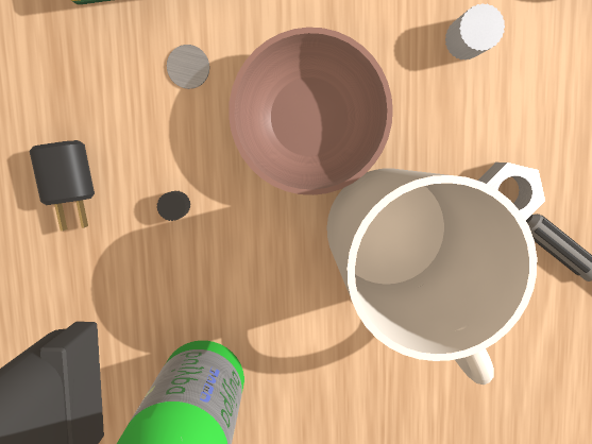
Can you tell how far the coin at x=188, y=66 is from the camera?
288 mm
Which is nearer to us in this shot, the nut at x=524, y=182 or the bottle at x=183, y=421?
the bottle
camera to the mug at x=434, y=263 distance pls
297 mm
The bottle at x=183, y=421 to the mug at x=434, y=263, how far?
167 mm
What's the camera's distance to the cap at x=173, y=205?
287 mm
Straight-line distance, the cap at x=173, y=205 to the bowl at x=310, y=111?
97 mm
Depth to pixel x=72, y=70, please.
290 mm
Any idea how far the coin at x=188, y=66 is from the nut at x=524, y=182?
207 mm
